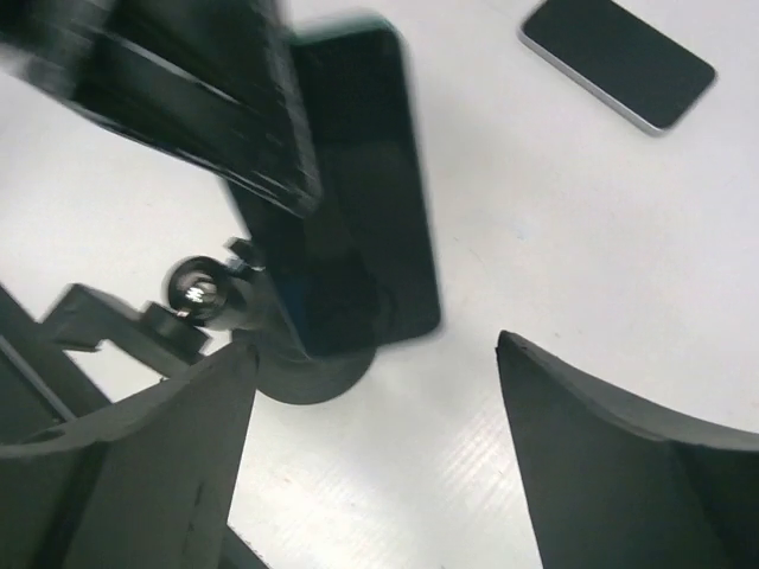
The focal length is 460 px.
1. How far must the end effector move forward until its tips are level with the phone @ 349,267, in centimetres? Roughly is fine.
It's 5 centimetres.
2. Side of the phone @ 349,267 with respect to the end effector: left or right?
From what I can see, left.
